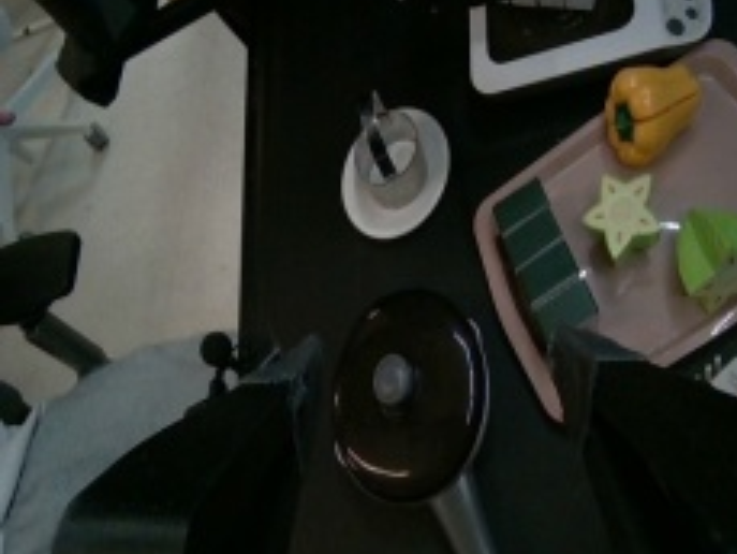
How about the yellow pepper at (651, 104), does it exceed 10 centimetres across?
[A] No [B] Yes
A
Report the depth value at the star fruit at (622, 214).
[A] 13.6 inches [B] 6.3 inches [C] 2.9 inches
A
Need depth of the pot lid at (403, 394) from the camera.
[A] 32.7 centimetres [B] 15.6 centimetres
A
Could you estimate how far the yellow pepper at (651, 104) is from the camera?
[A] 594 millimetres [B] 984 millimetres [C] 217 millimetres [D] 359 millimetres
D
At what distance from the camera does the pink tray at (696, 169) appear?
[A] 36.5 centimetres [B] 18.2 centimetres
A
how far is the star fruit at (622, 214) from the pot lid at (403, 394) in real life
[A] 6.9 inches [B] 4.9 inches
A
